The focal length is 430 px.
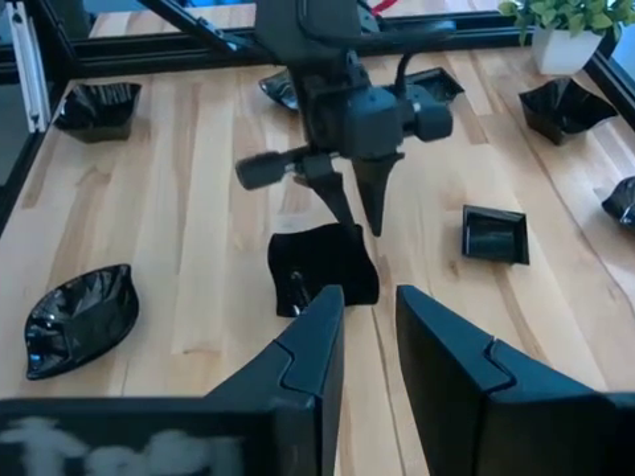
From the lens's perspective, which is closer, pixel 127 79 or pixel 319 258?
pixel 319 258

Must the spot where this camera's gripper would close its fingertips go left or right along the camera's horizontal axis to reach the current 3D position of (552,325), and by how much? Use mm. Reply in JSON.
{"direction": "right", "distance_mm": 190}

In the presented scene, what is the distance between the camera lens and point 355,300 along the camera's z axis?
0.36 m

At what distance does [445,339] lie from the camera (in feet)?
0.25

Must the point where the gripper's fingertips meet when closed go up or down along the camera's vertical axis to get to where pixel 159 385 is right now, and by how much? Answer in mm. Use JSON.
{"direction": "down", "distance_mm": 101}

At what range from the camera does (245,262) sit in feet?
1.38

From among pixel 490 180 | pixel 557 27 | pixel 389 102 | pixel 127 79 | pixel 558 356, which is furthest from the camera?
pixel 127 79

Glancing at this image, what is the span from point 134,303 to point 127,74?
1.273 feet

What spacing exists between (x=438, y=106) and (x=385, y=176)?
7.2cm

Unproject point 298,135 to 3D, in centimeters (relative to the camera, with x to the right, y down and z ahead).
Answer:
(-2.3, -12.4, 52.5)

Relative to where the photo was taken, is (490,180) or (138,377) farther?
(490,180)

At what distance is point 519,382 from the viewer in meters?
0.06

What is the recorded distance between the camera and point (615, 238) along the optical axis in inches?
16.36

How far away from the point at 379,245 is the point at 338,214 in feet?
0.24

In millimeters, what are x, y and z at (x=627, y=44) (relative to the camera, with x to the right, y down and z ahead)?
(1622, -1014, 2154)

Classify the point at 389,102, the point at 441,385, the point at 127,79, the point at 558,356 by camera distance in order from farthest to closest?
the point at 127,79 > the point at 558,356 > the point at 389,102 > the point at 441,385

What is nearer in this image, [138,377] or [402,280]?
[138,377]

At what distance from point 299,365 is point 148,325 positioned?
0.35 m

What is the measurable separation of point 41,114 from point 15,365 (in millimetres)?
329

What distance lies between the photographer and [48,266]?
426 mm

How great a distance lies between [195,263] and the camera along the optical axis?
0.42 meters

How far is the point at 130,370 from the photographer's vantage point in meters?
0.36

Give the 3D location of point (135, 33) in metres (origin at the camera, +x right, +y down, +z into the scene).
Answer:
(-0.276, -0.311, 0.664)

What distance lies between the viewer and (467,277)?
0.40 meters

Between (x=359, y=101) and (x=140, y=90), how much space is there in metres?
0.41

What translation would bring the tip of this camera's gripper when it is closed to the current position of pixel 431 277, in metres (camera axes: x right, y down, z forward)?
(0.092, 0.018, 0.292)

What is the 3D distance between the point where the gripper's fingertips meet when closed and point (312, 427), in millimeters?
54
